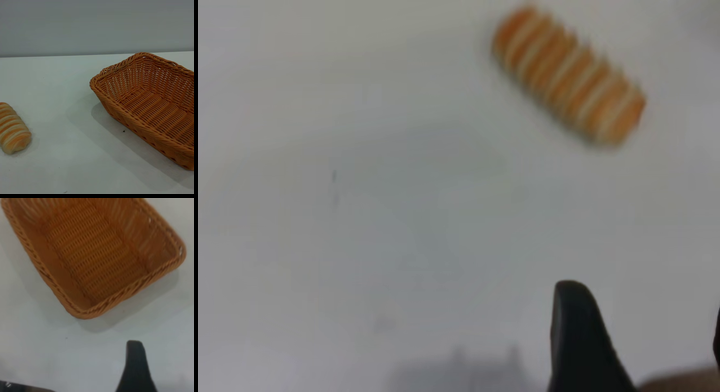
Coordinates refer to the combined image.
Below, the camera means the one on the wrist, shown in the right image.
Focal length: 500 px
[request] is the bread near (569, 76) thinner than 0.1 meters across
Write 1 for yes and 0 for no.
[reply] 1
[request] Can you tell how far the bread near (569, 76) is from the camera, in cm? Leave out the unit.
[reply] 39.4
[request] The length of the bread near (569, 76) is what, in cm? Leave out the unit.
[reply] 13.5
